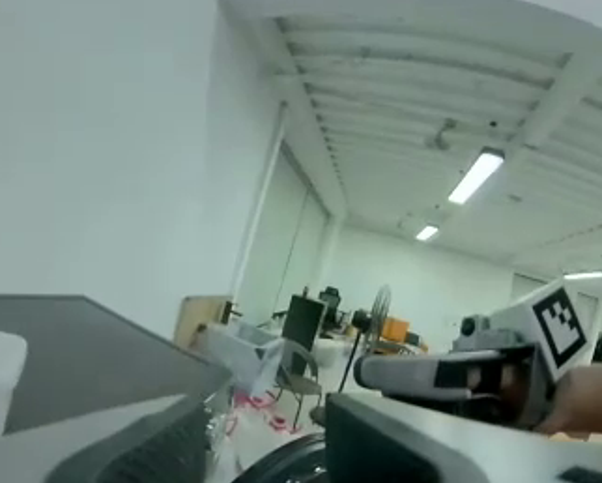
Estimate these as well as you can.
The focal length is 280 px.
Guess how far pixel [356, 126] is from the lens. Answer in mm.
2760 mm

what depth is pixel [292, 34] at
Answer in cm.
173.4 cm

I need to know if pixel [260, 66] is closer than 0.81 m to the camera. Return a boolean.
false

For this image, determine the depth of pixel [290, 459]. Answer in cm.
49.3 cm

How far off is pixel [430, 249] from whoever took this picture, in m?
5.531 m

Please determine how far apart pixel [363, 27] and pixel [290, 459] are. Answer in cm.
208.5 cm

